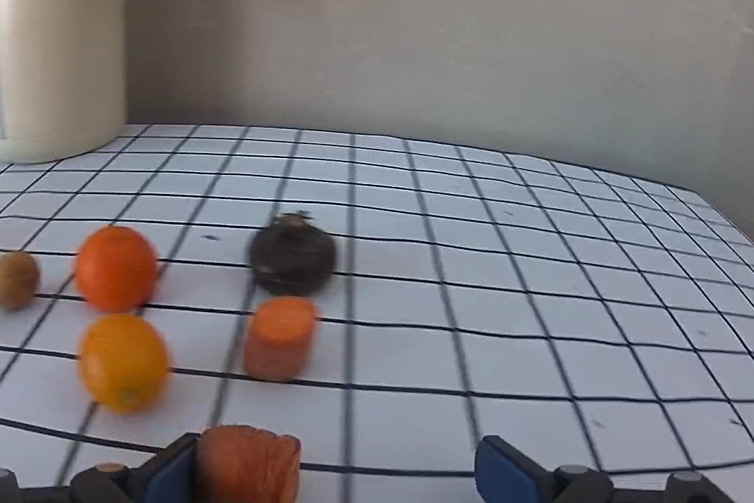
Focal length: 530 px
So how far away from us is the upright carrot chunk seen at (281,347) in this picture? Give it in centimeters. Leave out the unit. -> 19.2
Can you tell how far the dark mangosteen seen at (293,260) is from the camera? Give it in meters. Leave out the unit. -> 0.239
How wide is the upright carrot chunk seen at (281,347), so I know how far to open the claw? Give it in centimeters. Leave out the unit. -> 2.5
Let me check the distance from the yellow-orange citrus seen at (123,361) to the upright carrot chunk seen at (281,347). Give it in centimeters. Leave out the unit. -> 5.7
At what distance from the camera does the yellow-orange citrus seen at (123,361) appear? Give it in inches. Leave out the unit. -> 6.5
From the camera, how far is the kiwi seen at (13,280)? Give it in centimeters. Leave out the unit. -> 21.1
